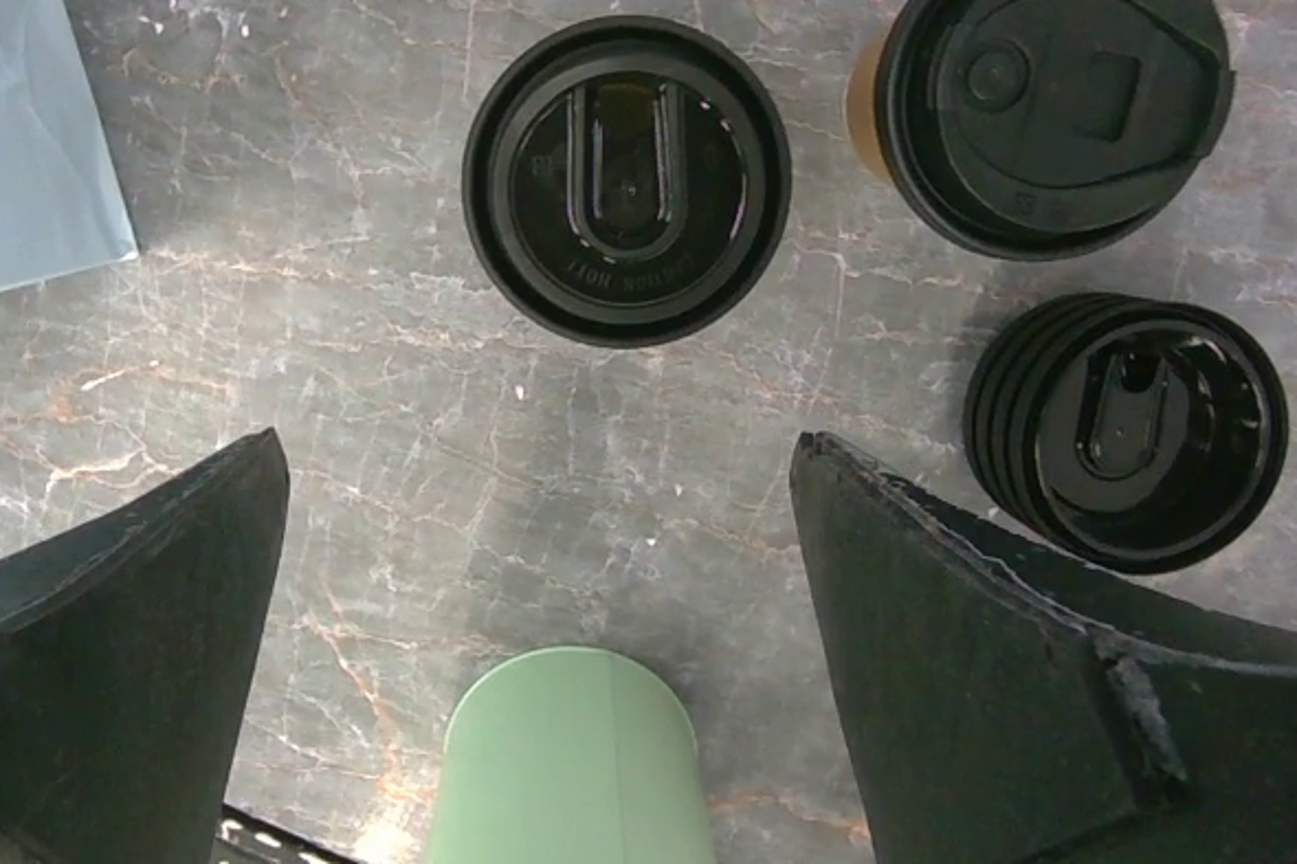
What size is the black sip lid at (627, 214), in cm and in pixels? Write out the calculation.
Physical size ≈ 8.8 cm
Opposite edges: (627, 18), (627, 346)
Apparent size = 346 - 18 = 328 px
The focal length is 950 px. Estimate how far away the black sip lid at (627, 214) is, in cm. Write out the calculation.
Depth = focal length · physical size / apparent size = 950 · 8.8 / 328 = 25.5 cm
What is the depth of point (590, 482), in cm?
37.3
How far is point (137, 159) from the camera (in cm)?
35.0
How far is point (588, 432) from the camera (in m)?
0.368
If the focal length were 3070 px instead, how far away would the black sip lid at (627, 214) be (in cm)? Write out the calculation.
Depth = focal length · physical size / apparent size = 3070 · 8.8 / 328 = 82.4 cm
